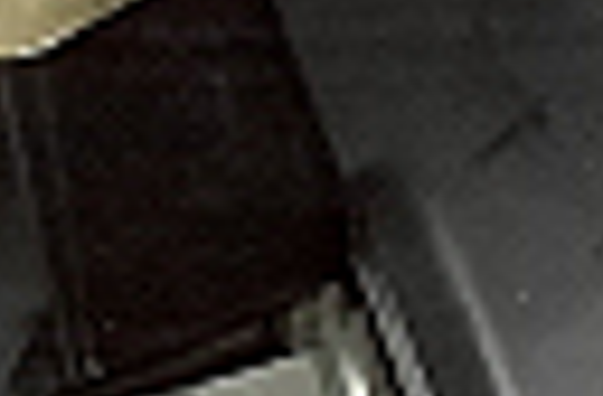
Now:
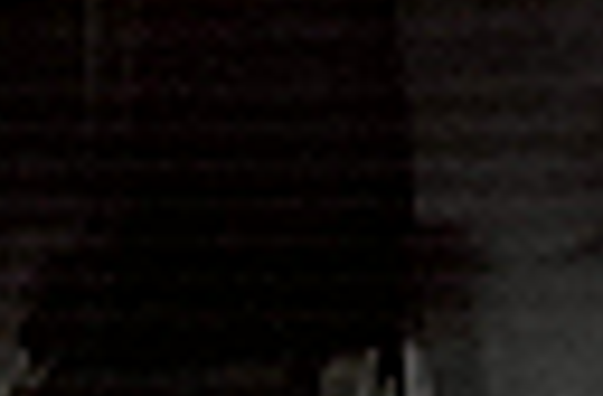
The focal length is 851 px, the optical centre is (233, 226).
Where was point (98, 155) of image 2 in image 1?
[43, 217]
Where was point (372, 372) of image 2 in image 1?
[334, 306]
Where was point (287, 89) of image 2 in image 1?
[195, 99]
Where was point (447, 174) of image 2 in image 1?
[357, 121]
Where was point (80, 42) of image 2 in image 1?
out of view
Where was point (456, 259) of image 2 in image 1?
[389, 191]
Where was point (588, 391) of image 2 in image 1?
[545, 268]
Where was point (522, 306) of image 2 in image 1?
[461, 213]
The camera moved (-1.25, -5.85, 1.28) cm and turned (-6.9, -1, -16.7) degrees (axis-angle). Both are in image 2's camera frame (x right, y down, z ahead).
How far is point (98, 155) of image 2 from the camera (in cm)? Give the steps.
Same point in image 1: (43, 217)
Lens distortion: small
Without the rotation = (43, 217) rotated by (6.9, 1, 16.7) degrees = (82, 63)
Disparity in y = 63 - 155 = -92 px
Pixels from centre = 63 - 226 = -163 px
Depth = (focal length * move down - pixels from centre * move ahead) / disparity = (851 * (-5.85) - (-163) * 1.28) / (-92) = (-4978.35 - (-208.64)) / (-92) = -4769.71 / (-92) = 51.8 cm
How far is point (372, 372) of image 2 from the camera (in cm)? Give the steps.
Same point in image 1: (334, 306)
Lens distortion: small
Without the rotation = (334, 306) rotated by (6.9, 1, 16.7) degrees = (336, 232)
Disparity in y = 232 - 372 = -140 px
Pixels from centre = 232 - 226 = 6 px
Depth = (focal length * move down - pixels from centre * move ahead) / disparity = (851 * (-5.85) - 6 * 1.28) / (-140) = (-4978.35 - 7.68) / (-140) = -4986.03 / (-140) = 35.6 cm
